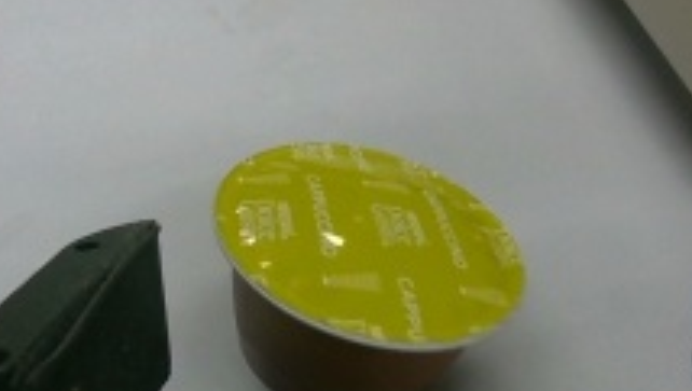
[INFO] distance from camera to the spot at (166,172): 16.6 cm.
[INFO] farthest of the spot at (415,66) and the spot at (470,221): The spot at (415,66).
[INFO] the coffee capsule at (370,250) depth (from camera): 11.3 cm.
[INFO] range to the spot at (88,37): 19.0 cm.
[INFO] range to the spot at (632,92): 18.6 cm.
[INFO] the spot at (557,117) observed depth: 18.0 cm.
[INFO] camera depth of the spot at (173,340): 14.2 cm.
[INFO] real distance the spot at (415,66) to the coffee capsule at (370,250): 8.8 cm.
